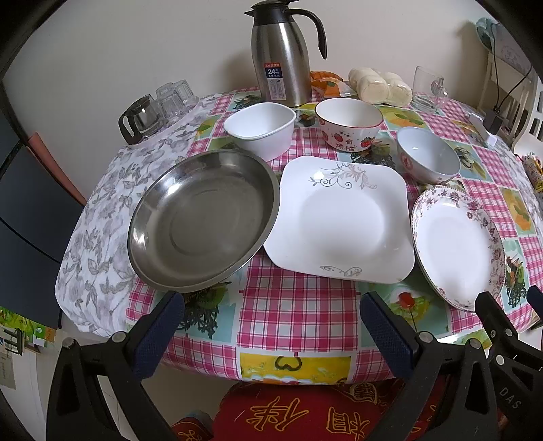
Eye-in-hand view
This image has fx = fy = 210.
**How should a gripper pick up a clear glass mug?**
Gently, by its handle

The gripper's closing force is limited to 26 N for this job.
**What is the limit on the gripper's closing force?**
26 N

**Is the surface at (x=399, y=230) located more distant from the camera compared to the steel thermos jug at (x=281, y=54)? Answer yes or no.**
no

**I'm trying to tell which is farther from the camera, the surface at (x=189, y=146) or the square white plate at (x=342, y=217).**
the surface at (x=189, y=146)

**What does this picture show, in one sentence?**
It shows dishes, bowls and drinkware set out on a table with a patterned covering.

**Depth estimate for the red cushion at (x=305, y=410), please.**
~17.1 cm

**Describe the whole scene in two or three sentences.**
A table with patterned coverings holds a wide metal dish, white plates and several bowls. A tall steel jug, clear glass mugs and an orange packet stand toward the back. Black gripper parts reach in from the bottom of the view.

